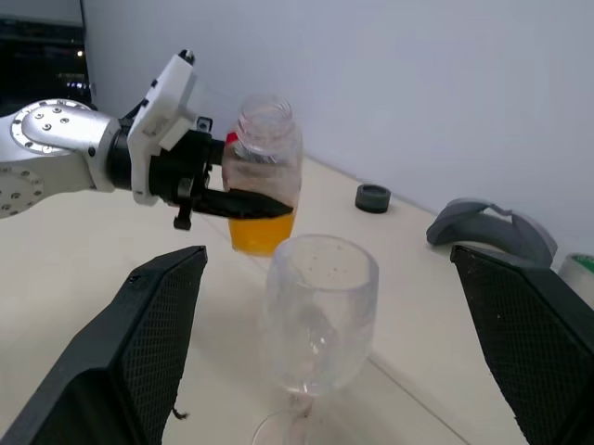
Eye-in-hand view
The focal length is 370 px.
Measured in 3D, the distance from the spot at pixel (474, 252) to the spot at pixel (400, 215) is 23.4 inches.
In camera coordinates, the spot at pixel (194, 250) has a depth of 3.7 inches.
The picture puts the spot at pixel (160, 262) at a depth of 3.3 inches.
